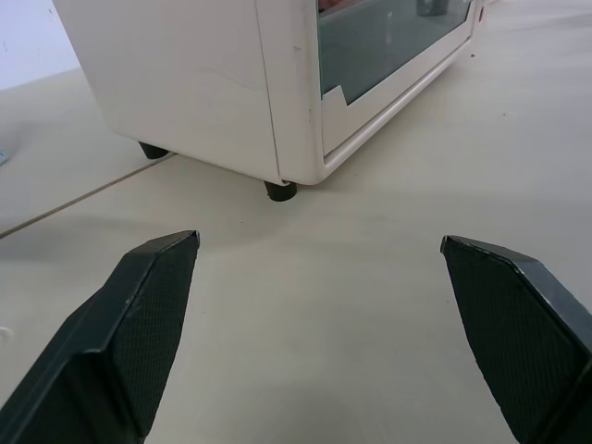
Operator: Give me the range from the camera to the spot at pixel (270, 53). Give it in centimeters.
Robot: 16.6 centimeters
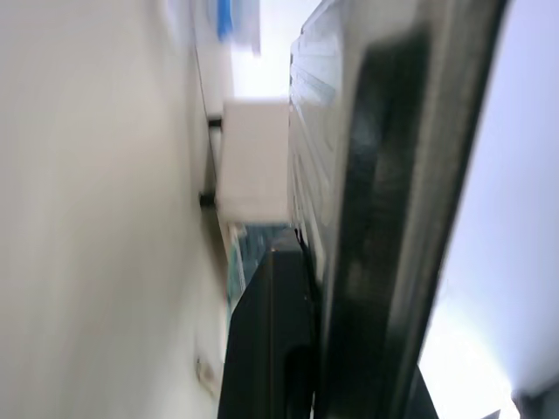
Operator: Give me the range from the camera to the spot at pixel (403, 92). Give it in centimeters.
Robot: 4.7 centimeters
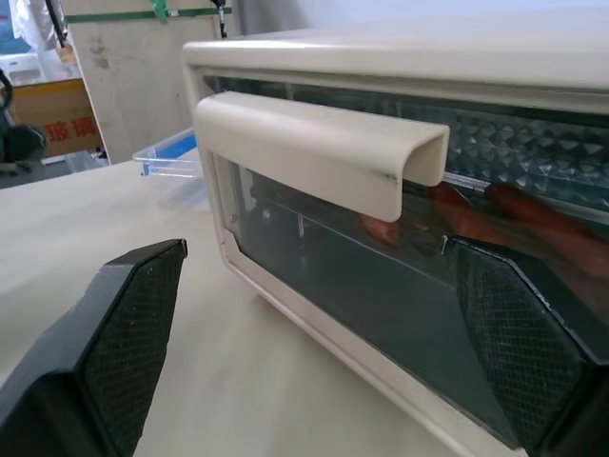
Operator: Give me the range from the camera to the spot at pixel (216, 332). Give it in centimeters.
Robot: 31.4 centimeters
